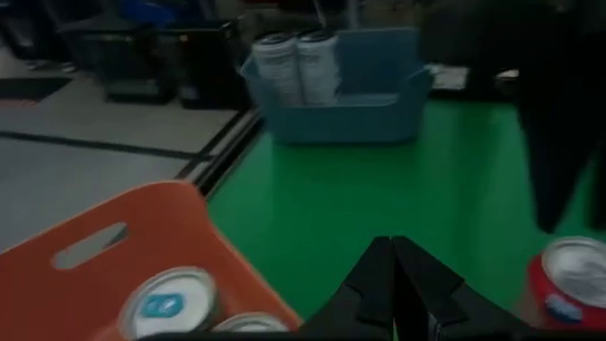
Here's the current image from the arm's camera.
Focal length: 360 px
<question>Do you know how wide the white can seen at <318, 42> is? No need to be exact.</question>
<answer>52mm</answer>
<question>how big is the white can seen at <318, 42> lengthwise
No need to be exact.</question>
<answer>100mm</answer>
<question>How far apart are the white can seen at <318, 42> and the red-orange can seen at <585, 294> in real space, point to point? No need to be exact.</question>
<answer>410mm</answer>
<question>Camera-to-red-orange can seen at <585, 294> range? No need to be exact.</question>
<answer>213mm</answer>
